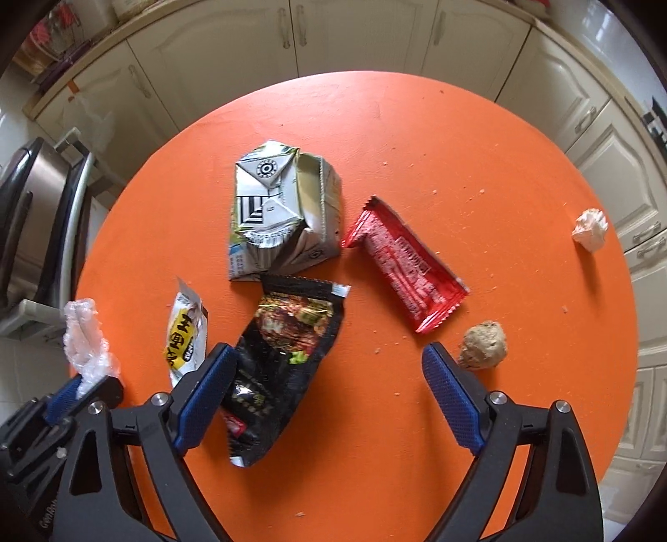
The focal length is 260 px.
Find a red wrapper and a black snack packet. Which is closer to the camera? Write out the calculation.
Red wrapper: pixel (409, 267), depth: about 12.7 cm
Black snack packet: pixel (279, 358), depth: about 9.7 cm
Compare the depths: 9.7 < 12.7
Closer: black snack packet
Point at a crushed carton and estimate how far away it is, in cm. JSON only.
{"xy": [283, 212], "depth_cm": 11.5}
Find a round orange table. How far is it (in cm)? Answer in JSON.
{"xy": [416, 137], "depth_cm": 16.5}
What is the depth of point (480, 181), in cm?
15.3
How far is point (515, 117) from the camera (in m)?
0.180
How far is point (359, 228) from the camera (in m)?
0.132
